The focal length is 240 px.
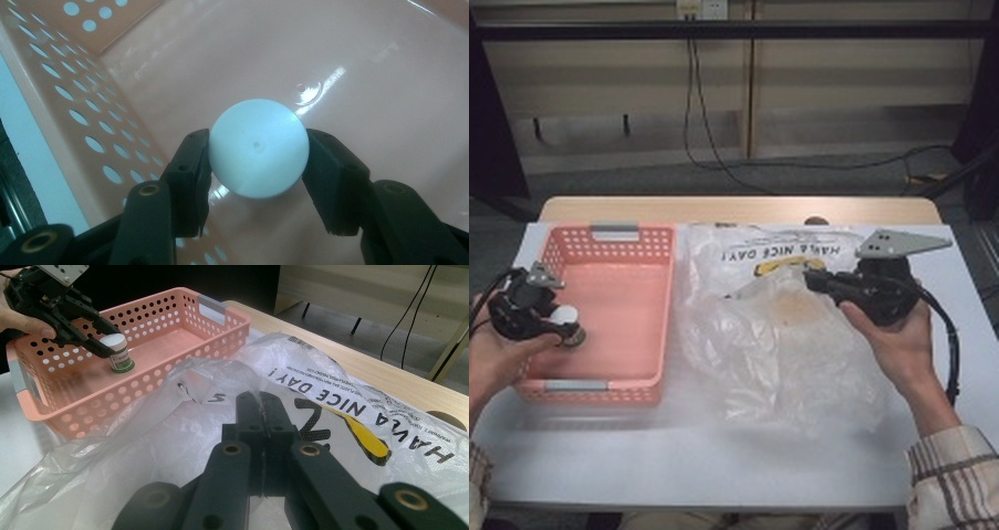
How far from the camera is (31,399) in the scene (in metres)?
0.249

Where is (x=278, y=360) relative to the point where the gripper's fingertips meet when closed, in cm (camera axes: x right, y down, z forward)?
(4.9, -5.4, 20.1)

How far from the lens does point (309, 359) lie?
0.292m

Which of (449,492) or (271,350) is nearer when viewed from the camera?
(449,492)

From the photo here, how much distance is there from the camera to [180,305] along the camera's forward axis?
1.567 ft

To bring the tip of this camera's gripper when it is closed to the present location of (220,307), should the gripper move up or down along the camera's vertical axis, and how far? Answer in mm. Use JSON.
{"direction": "up", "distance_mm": 152}

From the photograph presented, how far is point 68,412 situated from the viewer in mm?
241

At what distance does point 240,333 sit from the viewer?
13.76 inches

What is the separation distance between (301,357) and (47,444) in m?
0.342

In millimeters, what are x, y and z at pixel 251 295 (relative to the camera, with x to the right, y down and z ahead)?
(88, -511, 1202)

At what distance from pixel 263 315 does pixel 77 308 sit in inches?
14.59

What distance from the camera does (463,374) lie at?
4.182 feet

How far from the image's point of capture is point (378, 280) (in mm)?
1219

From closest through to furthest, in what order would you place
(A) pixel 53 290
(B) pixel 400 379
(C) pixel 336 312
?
(A) pixel 53 290 → (B) pixel 400 379 → (C) pixel 336 312

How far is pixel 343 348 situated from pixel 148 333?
14.76 inches

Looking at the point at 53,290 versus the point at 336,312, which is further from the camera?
the point at 336,312

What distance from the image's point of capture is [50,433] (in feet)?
1.056

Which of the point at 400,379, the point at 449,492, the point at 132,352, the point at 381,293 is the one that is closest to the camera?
the point at 449,492

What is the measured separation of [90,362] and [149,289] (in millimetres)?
488

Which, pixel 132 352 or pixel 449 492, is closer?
pixel 449 492

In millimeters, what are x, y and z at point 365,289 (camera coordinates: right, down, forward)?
(705, -583, 1281)

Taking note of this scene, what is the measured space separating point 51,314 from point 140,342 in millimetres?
166

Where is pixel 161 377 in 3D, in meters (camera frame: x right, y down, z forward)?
(-0.090, -0.024, 0.300)

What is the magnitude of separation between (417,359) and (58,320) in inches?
69.57

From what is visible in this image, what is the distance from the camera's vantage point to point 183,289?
460mm

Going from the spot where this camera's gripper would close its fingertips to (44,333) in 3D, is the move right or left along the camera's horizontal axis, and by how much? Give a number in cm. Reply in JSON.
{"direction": "left", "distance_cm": 25.2}

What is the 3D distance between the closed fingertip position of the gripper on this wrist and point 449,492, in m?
0.224
